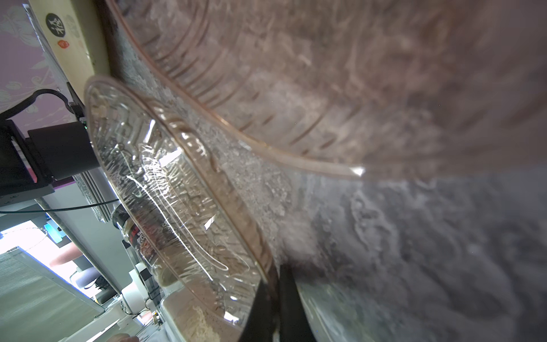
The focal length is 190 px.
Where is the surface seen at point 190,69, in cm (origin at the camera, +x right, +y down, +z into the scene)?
(-3.7, -3.9, 8.3)

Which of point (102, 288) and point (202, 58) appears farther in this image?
point (102, 288)

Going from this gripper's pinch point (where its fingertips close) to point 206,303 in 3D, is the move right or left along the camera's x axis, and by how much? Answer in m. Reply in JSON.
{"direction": "left", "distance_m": 0.058}

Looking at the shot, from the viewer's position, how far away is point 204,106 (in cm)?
8.7

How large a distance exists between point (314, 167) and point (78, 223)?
1.147 metres

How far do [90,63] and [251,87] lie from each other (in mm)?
128

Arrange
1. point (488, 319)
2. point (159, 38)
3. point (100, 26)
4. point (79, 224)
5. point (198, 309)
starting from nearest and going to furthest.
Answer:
point (488, 319)
point (159, 38)
point (100, 26)
point (198, 309)
point (79, 224)

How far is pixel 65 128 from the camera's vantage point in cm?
24.0

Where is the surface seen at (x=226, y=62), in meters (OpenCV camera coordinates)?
(-0.017, -0.035, 0.068)

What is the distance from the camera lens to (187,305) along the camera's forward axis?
17.3 cm

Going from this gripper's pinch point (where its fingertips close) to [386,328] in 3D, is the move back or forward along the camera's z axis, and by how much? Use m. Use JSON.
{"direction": "back", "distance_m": 0.027}

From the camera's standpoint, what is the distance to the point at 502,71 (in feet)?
0.102

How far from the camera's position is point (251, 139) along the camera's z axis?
7.5 centimetres

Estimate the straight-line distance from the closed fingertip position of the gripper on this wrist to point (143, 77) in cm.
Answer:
13.0

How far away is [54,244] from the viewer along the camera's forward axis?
84.0 cm

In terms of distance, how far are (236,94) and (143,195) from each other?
0.463ft

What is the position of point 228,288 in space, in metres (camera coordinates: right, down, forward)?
(-0.033, 0.081, 0.137)

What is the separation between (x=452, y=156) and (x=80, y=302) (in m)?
1.822

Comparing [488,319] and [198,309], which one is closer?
[488,319]

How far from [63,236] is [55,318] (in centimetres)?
69.4

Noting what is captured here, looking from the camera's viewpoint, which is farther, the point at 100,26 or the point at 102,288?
the point at 102,288

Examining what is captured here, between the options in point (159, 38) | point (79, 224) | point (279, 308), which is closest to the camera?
point (279, 308)

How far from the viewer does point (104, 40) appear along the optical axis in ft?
0.412

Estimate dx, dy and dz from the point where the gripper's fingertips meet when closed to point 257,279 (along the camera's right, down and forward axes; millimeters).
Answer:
(-9, 11, 17)

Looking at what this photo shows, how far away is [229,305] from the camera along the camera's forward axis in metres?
0.144

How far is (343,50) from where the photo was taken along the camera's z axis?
0.144 feet

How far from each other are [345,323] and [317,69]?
93mm
